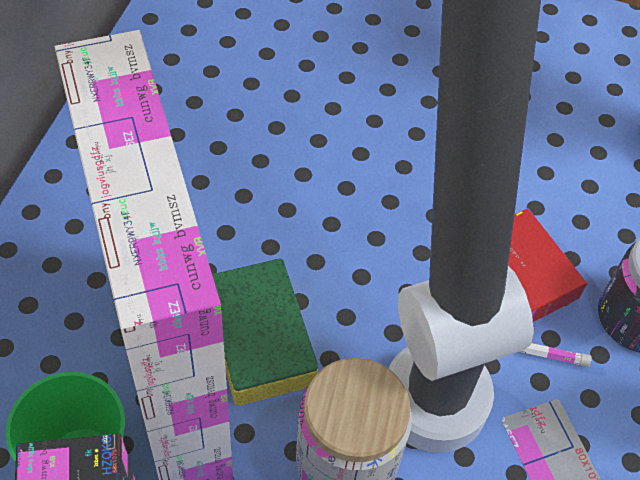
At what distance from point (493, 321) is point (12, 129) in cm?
52.9

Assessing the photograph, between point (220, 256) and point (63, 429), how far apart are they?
0.206 metres

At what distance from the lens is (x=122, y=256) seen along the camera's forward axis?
0.563m

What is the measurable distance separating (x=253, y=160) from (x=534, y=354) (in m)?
0.318

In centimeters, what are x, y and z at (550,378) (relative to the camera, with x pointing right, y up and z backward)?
(19.5, -11.7, -86.6)

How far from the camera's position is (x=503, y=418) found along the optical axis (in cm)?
84.4

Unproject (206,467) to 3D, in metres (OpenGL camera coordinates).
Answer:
(-0.083, -0.167, -0.748)

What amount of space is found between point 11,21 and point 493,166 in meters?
0.519

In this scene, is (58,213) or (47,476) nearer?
(47,476)

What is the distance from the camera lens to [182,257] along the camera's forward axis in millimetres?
564

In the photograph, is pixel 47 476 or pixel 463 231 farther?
pixel 463 231

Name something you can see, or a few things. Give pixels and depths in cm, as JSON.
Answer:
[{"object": "pencil", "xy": [559, 354], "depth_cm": 86.8}, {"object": "jar", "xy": [353, 423], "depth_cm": 71.3}]

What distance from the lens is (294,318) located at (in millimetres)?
844

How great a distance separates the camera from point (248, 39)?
1056 mm

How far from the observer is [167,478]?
2.437 ft

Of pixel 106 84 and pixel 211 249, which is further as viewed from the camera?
pixel 211 249

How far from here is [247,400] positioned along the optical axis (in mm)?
833

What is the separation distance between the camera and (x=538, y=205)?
0.962 metres
